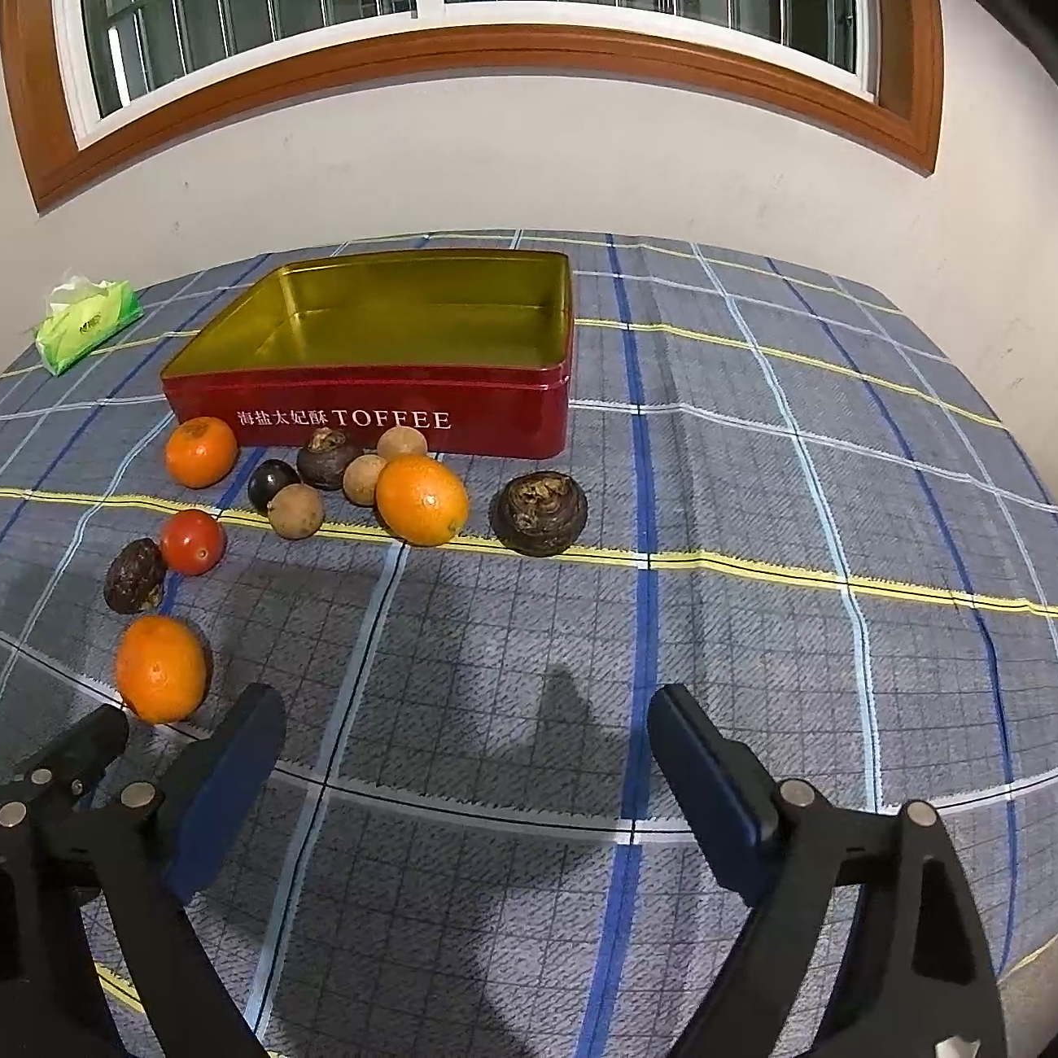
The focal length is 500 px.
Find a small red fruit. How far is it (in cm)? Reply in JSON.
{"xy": [190, 538], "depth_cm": 20.0}
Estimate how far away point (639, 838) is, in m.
0.136
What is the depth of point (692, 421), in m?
0.257
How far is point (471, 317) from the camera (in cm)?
34.4
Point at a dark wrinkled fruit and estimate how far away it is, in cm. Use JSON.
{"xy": [539, 512], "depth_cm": 19.6}
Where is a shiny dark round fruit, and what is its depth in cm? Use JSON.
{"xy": [272, 475], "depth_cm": 22.0}
